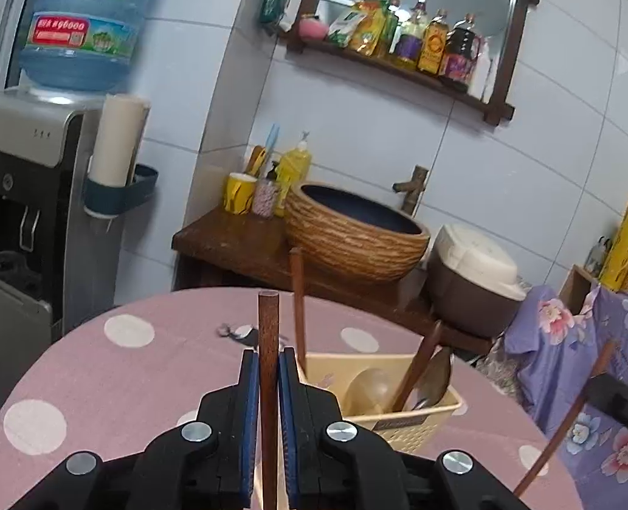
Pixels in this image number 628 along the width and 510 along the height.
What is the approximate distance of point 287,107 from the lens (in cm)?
112.0

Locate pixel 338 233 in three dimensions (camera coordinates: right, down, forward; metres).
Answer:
(0.052, -0.045, 0.795)

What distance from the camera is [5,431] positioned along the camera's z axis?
232 mm

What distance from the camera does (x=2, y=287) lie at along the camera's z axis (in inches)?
24.67

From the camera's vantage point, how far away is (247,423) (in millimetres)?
83

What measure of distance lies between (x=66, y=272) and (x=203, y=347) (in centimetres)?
42.3

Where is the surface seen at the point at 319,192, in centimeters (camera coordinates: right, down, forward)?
(1.7, -17.5, 104.6)

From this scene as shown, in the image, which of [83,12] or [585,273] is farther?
[585,273]

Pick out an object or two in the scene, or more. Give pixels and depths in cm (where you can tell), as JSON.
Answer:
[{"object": "brown wooden chopstick", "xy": [268, 441]}, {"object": "pink dotted table", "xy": [121, 392], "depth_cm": 35.2}, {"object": "woven basin", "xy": [356, 241], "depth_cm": 79.1}, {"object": "cream plastic utensil basket", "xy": [396, 420], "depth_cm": 25.2}, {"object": "rice cooker", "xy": [471, 282], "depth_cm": 74.2}, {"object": "water dispenser", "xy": [36, 221]}]

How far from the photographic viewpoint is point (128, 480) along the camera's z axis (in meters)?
0.064

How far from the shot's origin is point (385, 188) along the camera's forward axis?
46.31 inches

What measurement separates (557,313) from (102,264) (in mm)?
1153

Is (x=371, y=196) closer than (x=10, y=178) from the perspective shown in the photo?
No

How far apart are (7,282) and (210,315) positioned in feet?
1.757

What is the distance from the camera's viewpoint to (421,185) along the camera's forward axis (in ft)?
3.532

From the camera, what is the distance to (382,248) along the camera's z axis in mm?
799

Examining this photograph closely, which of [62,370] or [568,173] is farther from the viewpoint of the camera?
[568,173]

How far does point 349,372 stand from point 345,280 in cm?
54.1
